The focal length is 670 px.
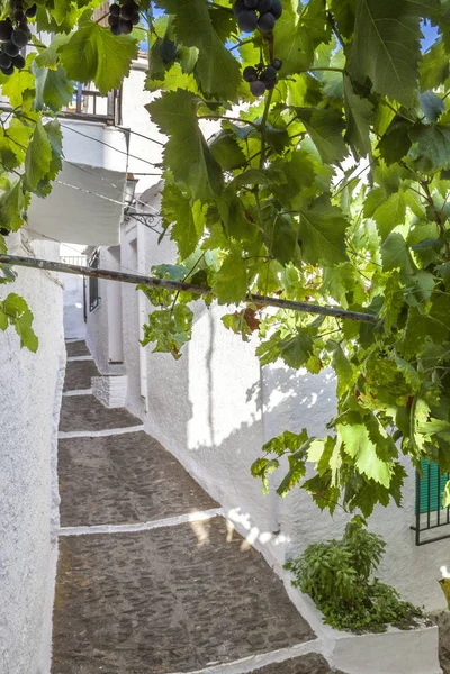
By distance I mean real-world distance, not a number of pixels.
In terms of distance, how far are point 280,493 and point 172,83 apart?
1284 millimetres

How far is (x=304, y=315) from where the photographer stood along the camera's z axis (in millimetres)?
3877

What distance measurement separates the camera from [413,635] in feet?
18.4

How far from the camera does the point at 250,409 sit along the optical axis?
7.12m

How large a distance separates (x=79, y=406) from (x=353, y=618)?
8.75 metres

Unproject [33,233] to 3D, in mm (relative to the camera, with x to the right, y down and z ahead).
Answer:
(-1755, -952, 6094)

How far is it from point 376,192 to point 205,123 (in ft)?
22.8

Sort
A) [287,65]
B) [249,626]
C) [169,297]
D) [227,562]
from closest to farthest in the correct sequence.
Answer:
[287,65] < [169,297] < [249,626] < [227,562]

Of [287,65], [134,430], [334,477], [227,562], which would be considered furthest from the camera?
[134,430]

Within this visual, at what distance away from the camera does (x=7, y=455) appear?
3580mm

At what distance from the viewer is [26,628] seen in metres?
4.08

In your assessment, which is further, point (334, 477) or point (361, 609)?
point (361, 609)

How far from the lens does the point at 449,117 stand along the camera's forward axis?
4.53 ft

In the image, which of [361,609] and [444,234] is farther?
[361,609]

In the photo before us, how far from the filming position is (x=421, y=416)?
1544 millimetres

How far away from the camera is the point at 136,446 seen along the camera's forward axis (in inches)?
417

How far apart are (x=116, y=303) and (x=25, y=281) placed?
375 inches

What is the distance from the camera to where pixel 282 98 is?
1.36 metres

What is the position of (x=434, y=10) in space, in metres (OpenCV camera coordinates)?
(0.24, -0.37, 0.76)

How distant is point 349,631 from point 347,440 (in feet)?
14.7

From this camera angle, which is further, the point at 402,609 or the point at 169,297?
the point at 402,609

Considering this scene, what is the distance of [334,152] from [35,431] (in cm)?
441

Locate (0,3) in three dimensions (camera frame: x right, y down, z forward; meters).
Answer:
(-0.46, -0.69, 1.38)
